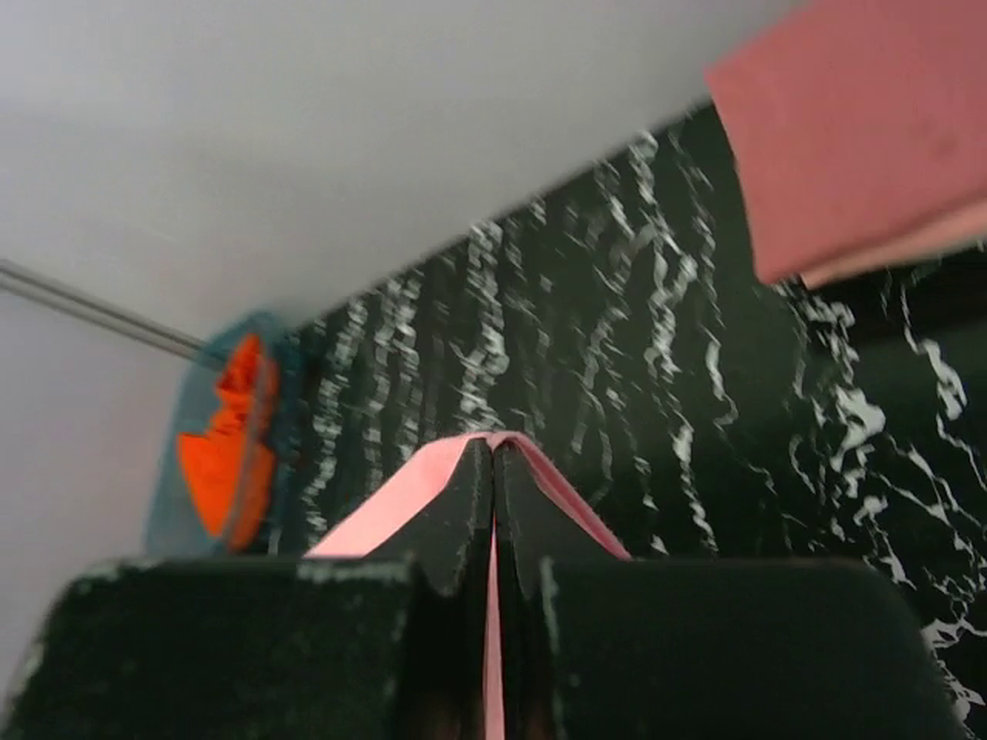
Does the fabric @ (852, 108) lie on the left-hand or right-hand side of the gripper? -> Should be right.
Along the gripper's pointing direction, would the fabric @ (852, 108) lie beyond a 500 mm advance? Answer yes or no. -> no
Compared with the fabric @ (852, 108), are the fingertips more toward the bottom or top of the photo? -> The fingertips are nearer the bottom of the photo than the fabric @ (852, 108).
